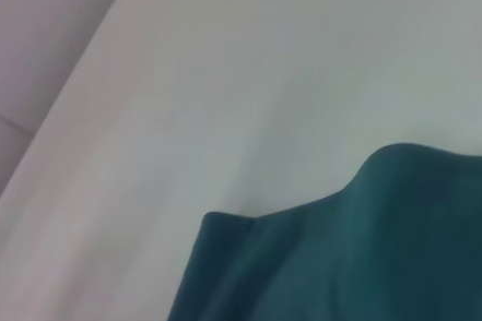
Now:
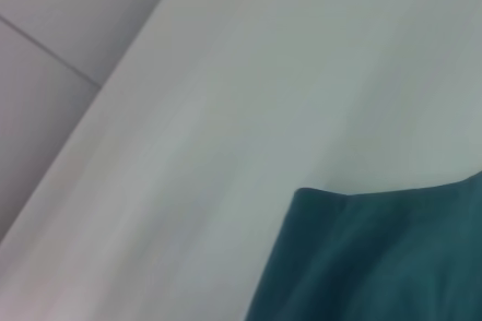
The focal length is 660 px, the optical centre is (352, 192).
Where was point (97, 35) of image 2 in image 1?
[27, 85]
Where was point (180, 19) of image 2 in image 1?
[105, 63]
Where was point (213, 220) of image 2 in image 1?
[139, 251]
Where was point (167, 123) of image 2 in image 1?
[95, 164]
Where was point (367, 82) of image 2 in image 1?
[270, 109]
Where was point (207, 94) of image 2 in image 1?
[130, 133]
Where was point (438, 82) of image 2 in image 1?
[329, 104]
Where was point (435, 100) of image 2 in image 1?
[327, 121]
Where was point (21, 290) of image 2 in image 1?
out of view
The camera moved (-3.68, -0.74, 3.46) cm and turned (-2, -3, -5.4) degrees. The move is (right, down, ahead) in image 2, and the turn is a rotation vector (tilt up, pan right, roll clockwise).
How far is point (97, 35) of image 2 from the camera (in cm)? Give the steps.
Same point in image 1: (27, 85)
Lens distortion: small
Corrected for the turn = (27, 85) rotated by (2, 3, 5.4) degrees = (79, 36)
Shift in x = 79 - 97 = -18 px
Pixels from centre = 79 - 352 = -273 px
Depth = (focal length * move right - pixels from centre * move ahead) / shift = (660 * (-3.68) - (-273) * 3.46) / (-18) = (-2428.8 - (-944.58)) / (-18) = -1484.22 / (-18) = 82.5 cm
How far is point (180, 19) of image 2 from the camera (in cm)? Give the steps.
Same point in image 1: (105, 63)
Lens distortion: small
Corrected for the turn = (105, 63) rotated by (2, 3, 5.4) degrees = (156, 20)
Shift in x = 156 - 180 = -24 px
Pixels from centre = 156 - 352 = -196 px
Depth = (focal length * move right - pixels from centre * move ahead) / shift = (660 * (-3.68) - (-196) * 3.46) / (-24) = (-2428.8 - (-678.16)) / (-24) = -1750.64 / (-24) = 72.9 cm
